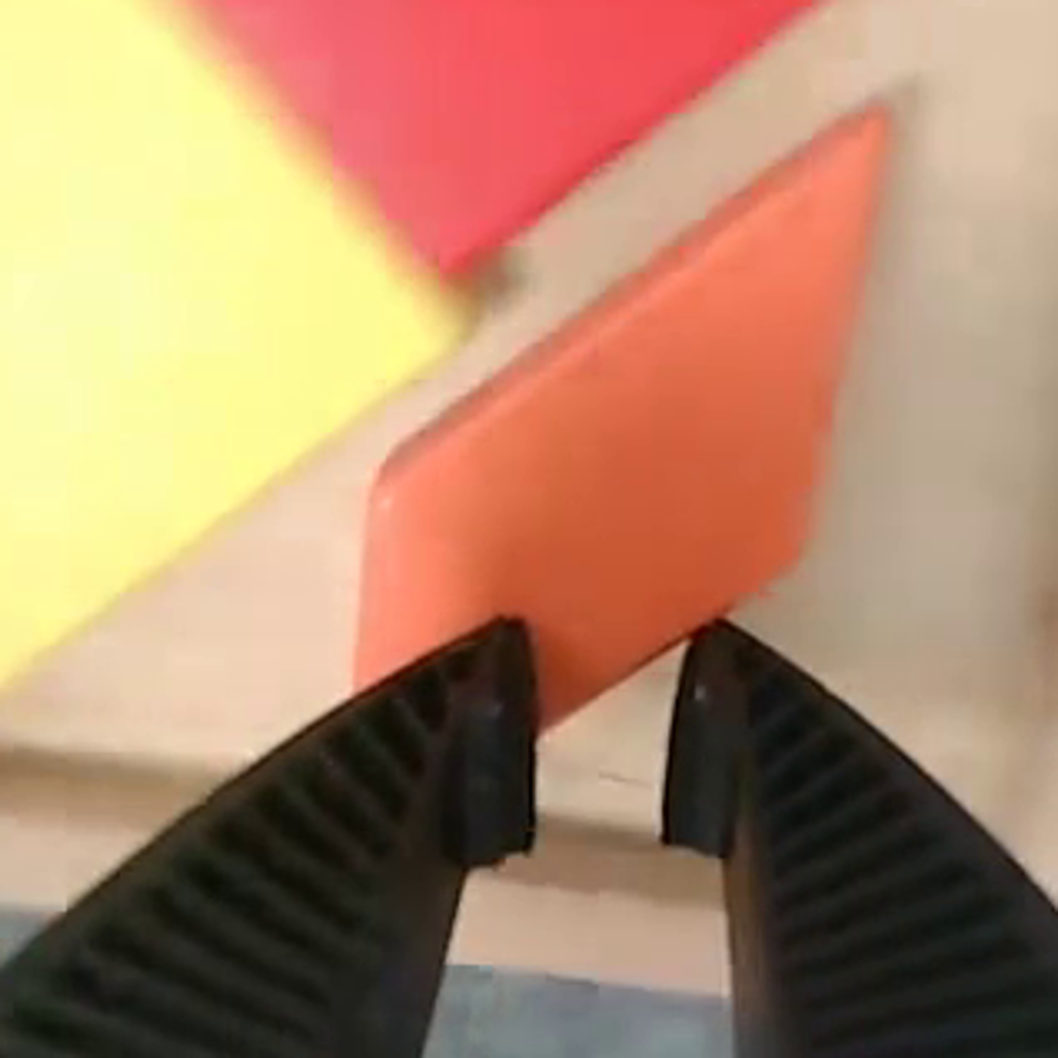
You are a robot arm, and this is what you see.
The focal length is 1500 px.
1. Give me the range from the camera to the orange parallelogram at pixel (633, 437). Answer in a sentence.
The orange parallelogram at pixel (633, 437) sits about 4.6 in away.
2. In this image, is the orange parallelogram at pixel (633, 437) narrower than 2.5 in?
Yep
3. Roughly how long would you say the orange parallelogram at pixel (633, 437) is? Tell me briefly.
Around 2.1 in long.
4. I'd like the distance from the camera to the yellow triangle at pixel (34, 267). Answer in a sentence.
It's 4.5 in away.
